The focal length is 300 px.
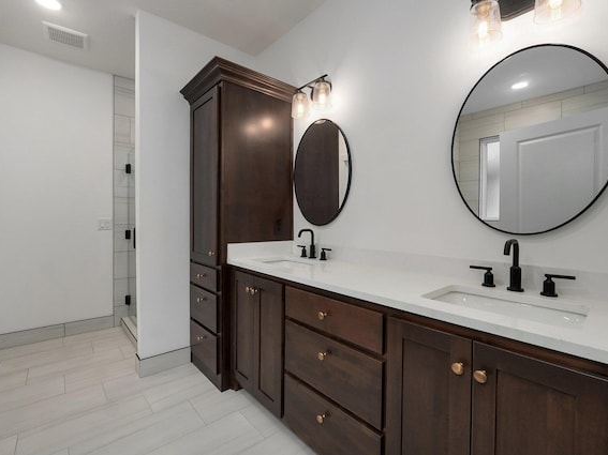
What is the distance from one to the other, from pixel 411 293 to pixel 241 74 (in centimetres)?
184

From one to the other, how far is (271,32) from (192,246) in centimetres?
194

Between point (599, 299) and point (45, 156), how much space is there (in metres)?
4.12

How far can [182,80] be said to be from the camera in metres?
2.47

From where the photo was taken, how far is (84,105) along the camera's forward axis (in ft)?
10.1

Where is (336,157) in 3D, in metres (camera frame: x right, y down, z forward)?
(0.23, -0.49, 2.10)

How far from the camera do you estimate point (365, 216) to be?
193 cm

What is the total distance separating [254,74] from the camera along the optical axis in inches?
84.2

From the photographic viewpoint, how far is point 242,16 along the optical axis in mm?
2329

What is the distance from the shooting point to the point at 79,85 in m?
3.04

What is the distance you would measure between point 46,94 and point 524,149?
3909 mm

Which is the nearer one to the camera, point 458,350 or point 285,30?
point 458,350

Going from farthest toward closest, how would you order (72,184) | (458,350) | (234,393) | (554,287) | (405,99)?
(72,184), (234,393), (405,99), (554,287), (458,350)

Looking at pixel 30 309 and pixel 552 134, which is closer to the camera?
pixel 552 134

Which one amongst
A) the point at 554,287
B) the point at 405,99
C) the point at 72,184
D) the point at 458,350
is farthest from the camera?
the point at 72,184

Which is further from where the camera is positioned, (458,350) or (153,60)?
(153,60)

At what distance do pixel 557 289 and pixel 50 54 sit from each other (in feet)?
13.9

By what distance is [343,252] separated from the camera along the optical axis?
6.74ft

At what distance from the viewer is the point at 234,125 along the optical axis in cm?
210

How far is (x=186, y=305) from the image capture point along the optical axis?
2488mm

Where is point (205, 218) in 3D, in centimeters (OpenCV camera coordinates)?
(-73, -6, 222)

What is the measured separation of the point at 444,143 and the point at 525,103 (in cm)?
37

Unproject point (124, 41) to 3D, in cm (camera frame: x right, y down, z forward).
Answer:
(-156, -163, 261)
